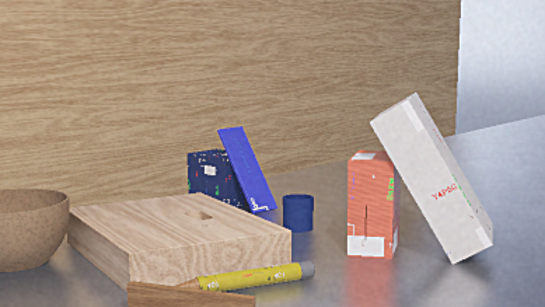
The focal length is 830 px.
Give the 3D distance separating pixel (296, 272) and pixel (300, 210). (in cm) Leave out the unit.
19
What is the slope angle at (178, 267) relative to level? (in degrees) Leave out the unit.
90
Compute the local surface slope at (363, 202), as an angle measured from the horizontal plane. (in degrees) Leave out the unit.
90
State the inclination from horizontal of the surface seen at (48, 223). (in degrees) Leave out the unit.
84
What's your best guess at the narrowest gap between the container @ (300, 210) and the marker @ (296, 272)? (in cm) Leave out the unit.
16
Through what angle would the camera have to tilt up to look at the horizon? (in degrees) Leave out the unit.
9
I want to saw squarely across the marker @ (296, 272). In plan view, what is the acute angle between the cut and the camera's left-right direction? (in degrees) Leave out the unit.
65
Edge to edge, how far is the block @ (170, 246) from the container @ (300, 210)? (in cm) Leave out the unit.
7
